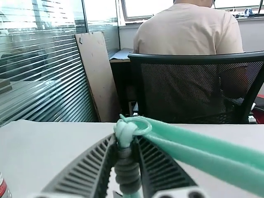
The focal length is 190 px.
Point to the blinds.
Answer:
[37, 70]

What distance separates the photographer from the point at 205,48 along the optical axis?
27.53 inches

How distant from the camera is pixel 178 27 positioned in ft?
2.358

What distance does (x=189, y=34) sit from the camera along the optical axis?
70.4cm

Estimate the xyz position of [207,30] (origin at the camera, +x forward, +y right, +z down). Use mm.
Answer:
(676, 284, -239)

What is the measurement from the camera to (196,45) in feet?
2.296

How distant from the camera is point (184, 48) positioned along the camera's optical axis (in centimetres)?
71.5

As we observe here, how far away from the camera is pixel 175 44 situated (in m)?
0.724

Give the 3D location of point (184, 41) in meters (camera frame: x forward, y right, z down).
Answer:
(0.711, 0.214, -0.206)

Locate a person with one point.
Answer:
[187, 29]

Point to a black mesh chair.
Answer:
[198,88]

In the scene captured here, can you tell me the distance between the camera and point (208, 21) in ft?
2.242

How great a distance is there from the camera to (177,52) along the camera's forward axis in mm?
725

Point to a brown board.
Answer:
(97,74)
